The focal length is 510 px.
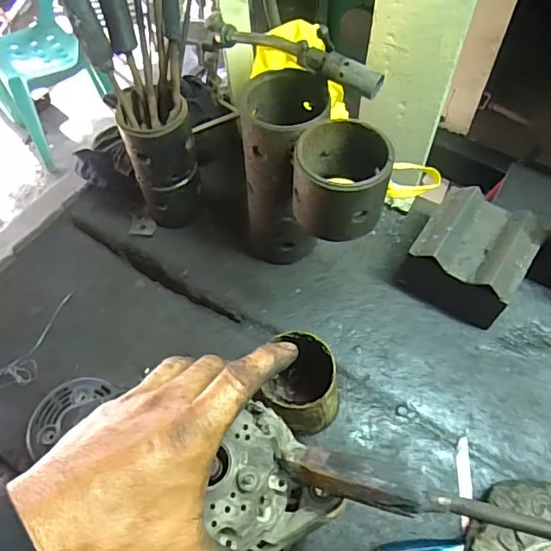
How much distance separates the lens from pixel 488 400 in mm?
562

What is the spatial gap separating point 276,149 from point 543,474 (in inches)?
16.81

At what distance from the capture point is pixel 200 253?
26.45 inches

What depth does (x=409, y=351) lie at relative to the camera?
1.955ft

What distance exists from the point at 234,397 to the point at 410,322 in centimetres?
37.9

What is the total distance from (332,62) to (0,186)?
7.068 ft

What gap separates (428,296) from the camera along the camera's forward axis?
0.625 m

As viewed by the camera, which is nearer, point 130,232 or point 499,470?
point 499,470

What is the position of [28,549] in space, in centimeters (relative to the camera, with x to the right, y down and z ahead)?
(-11.2, 12.4, 23.0)

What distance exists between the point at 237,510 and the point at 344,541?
237mm

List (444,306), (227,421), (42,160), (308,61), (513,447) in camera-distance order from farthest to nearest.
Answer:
(42,160), (444,306), (513,447), (308,61), (227,421)

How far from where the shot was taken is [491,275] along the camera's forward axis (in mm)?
545

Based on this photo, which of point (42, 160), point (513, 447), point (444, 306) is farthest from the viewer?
point (42, 160)

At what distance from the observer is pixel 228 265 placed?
2.177ft

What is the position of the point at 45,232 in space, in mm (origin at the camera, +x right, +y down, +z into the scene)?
(-301, -56, 664)

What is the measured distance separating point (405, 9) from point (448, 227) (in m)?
0.307

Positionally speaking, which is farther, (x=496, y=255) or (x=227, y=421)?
(x=496, y=255)

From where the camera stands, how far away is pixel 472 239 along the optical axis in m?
0.578

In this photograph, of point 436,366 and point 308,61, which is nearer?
point 308,61

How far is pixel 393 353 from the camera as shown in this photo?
59.5 cm

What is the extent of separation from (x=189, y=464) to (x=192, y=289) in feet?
1.311

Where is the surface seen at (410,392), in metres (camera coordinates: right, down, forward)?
(0.151, 0.131, 0.570)

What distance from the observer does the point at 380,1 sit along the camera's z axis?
672 mm
